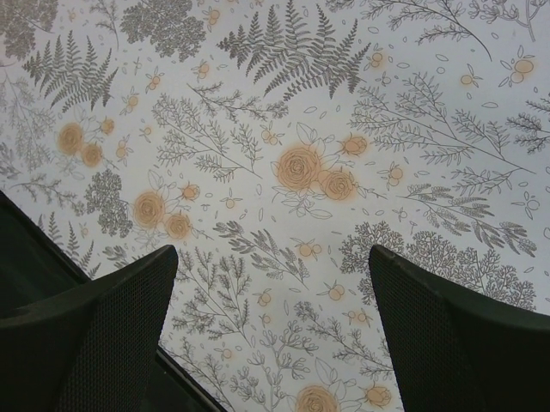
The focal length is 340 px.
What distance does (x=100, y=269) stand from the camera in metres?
0.383

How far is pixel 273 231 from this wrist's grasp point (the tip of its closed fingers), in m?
0.176

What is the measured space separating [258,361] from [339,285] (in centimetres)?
10.9

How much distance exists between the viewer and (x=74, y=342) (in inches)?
2.93

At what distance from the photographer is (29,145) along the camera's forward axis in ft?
1.405

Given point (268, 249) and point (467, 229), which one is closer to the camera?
point (467, 229)

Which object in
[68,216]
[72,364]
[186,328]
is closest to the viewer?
[72,364]

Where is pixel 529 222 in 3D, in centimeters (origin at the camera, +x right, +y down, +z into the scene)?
(20.1, 1.0, 26.4)

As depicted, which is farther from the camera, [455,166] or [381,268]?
[455,166]

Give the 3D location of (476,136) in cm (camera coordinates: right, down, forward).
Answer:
(16.8, -6.1, 27.9)

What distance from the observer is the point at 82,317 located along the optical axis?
0.255 ft

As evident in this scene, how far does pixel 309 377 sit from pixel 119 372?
248 millimetres

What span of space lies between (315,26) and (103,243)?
326mm

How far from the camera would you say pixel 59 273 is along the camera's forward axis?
1.309 feet

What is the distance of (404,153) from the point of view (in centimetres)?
29.5

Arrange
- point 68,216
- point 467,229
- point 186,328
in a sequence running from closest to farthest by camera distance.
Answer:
1. point 467,229
2. point 186,328
3. point 68,216

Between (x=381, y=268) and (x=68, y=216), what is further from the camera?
(x=68, y=216)

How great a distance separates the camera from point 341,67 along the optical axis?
0.316 meters

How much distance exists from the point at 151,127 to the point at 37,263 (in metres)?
0.223

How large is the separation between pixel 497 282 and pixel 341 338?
135 mm

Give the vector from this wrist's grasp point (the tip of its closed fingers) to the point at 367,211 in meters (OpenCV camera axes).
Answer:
(0.083, -0.018, 0.152)

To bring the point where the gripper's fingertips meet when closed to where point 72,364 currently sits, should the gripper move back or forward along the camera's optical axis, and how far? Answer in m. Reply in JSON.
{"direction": "back", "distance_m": 0.075}

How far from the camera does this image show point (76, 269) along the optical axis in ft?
1.290

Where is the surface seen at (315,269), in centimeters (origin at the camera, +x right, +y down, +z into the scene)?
(3.7, 5.5, 31.1)

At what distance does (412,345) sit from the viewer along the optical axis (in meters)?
0.103

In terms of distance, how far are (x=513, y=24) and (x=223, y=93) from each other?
264 millimetres

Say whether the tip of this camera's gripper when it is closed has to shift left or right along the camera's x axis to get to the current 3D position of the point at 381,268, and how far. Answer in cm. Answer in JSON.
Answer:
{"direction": "right", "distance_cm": 4.4}
